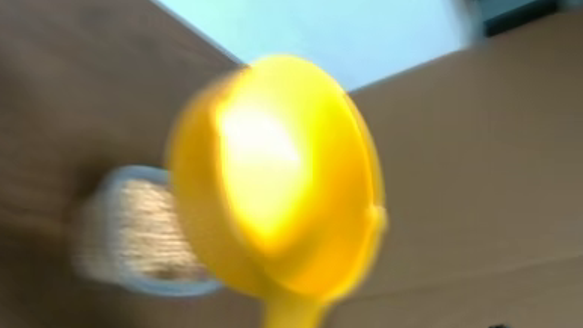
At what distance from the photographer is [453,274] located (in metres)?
0.825

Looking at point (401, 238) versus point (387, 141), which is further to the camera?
point (387, 141)

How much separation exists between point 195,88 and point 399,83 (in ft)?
1.427

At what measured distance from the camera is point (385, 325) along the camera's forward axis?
34.14 inches

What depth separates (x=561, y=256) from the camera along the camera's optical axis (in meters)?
0.743

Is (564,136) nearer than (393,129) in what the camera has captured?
Yes

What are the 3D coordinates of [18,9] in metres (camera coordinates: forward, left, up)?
(0.490, 0.261, 0.147)

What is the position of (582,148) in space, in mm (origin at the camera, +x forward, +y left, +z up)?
(763, -466, 24)

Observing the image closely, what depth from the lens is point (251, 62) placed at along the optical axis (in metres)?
0.874

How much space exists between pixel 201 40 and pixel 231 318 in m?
0.419

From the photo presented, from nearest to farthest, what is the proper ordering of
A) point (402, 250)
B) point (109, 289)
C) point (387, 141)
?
point (109, 289) → point (402, 250) → point (387, 141)

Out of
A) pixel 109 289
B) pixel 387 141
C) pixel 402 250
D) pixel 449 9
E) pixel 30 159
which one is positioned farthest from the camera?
pixel 387 141

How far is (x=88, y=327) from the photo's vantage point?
0.454 metres

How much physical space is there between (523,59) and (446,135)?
0.602 feet

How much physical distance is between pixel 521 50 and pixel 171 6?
591 mm

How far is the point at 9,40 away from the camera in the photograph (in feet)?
1.547

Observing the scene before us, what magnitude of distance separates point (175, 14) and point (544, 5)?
62.9 centimetres

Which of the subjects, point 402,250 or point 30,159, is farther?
point 402,250

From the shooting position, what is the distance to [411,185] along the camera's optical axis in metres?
0.906

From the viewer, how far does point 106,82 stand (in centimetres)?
56.7

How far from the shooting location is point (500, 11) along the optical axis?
88.5 cm

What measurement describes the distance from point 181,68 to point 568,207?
2.064 ft

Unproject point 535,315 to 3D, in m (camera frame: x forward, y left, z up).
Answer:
(0.743, -0.386, -0.239)
